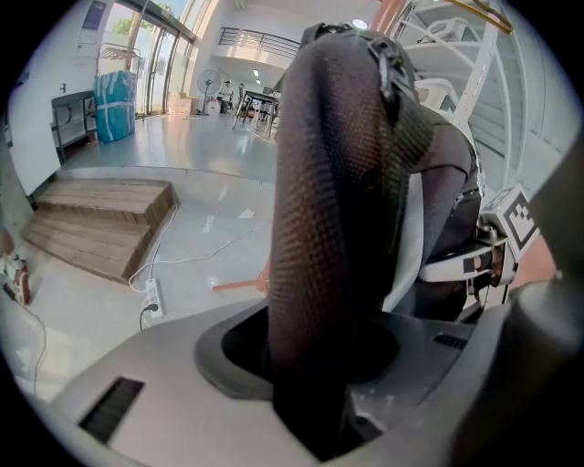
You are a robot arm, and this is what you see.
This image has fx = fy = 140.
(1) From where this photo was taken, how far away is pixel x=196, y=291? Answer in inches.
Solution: 22.4 inches.
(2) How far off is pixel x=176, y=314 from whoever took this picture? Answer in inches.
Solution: 18.1 inches.
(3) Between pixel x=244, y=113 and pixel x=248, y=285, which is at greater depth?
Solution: Pixel x=244, y=113.
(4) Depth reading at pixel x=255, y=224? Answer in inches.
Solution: 39.7 inches.
